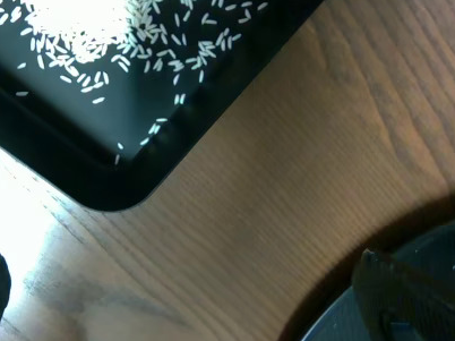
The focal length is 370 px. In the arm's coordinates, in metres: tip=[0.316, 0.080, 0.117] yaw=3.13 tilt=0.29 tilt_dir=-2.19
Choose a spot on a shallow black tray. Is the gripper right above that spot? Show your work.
Shallow black tray: at (58, 134)
Going straight down, the gripper lands at: (147, 158)
Error right in the image ≈ -0.048 m
Error up in the image ≈ 0.011 m
Image right, in the arm's axes = (cos(yaw), sin(yaw)) = (cos(3.13), sin(3.13)) = (-1.000, 0.012)
Image up, in the arm's axes = (-sin(yaw), cos(yaw)) = (-0.012, -1.000)
Move = error right * image right + error up * image up = -0.048 * (-1.000, 0.012) + 0.011 * (-0.012, -1.000) = (0.048, -0.012) m
New position = tip + move = (0.316, 0.080) + (0.048, -0.012) = (0.364, 0.068) m
Distance to move = sqrt(0.048^2 + (-0.012)^2) = 0.049 m
Lined up (within 0.02 m)? 0.049 >= 0.02, so no
